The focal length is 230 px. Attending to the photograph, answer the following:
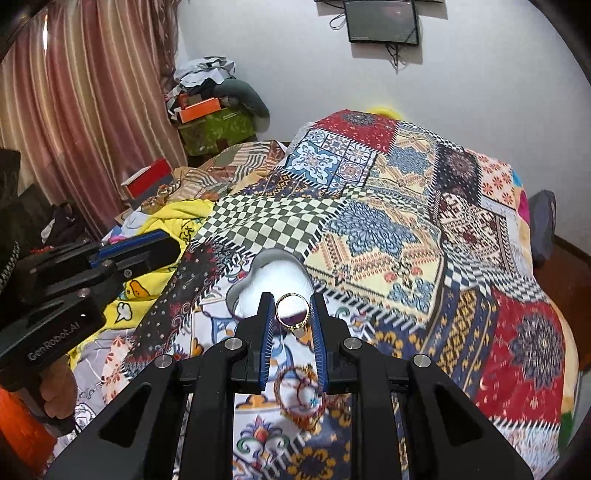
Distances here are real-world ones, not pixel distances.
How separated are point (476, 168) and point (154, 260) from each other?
0.725 metres

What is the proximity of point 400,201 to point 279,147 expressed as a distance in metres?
0.700

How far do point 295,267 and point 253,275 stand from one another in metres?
0.052

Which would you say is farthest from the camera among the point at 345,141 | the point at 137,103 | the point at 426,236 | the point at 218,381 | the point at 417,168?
the point at 137,103

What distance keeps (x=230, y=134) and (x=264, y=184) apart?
116.9cm

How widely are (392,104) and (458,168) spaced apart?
34.14 inches

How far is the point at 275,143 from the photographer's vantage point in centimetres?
97.7

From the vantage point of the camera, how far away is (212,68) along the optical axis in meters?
1.172

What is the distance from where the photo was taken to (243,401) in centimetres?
18.1

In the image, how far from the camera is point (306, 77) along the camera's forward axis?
120.4 cm

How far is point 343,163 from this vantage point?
571 millimetres

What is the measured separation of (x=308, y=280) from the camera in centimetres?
25.2

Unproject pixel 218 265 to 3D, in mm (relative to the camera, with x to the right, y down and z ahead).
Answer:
(-100, 31, 320)

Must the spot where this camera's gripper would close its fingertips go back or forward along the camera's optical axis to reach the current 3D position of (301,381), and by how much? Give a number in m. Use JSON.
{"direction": "forward", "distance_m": 0.066}

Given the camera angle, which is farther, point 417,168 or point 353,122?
point 353,122

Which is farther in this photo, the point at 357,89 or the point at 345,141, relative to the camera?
the point at 357,89

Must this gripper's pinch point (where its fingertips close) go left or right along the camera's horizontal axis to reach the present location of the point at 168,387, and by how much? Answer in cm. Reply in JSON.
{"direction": "left", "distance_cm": 3.8}

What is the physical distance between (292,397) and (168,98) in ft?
6.830

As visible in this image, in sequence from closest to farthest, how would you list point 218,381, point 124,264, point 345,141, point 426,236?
point 218,381 → point 124,264 → point 426,236 → point 345,141

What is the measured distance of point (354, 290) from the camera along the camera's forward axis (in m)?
0.247

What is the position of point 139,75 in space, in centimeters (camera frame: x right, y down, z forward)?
(-113.3, -128.2, 109.3)

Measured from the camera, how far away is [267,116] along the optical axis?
1.566 m

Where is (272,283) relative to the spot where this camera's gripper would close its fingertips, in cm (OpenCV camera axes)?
(-1.9, 0.9, 13.5)

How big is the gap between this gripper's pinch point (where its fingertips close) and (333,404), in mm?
131

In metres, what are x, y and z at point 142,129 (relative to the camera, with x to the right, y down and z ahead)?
(-1.135, -0.889, 1.341)

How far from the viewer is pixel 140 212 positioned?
0.748 metres
